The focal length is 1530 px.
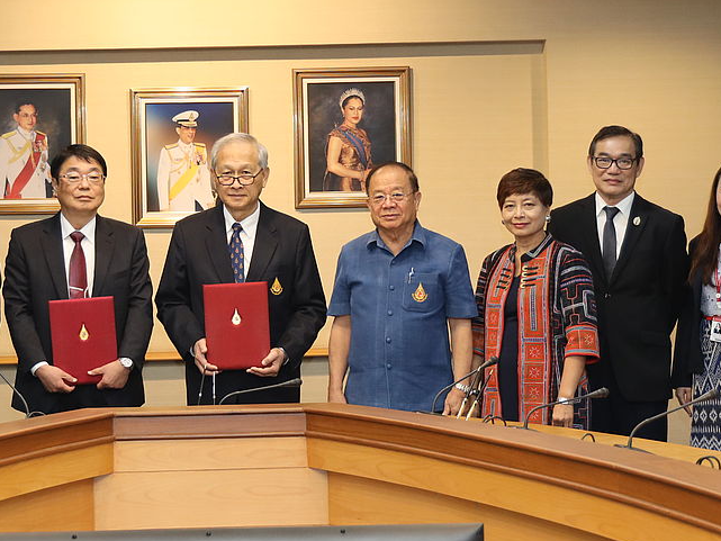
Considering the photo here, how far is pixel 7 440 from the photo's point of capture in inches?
141

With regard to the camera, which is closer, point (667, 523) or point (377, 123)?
point (667, 523)

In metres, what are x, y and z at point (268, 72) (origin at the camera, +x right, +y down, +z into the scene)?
(-0.44, -0.95, 7.32)

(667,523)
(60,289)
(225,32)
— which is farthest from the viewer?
(225,32)

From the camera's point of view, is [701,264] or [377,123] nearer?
[701,264]

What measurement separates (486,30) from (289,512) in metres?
3.85

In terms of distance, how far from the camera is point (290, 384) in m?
4.52

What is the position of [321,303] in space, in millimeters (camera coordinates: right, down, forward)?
(-127, 104, 4896)

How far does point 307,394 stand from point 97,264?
2.86 metres

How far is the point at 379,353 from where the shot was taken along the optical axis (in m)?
4.60

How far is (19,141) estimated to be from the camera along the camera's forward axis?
725cm

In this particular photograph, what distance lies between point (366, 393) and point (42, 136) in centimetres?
321

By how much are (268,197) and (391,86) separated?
2.61ft

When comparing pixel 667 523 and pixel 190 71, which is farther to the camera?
pixel 190 71

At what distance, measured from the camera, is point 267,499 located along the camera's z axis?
156 inches

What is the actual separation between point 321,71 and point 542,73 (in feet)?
3.46

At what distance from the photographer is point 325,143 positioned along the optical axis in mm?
7308

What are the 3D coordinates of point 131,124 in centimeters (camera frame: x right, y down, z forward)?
(-110, -70, 727)

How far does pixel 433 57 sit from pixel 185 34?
3.92 feet

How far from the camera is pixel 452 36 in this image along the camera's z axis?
730cm

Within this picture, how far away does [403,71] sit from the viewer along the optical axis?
732 centimetres

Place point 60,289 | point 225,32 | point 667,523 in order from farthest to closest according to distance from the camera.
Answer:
point 225,32, point 60,289, point 667,523

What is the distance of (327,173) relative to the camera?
7322mm
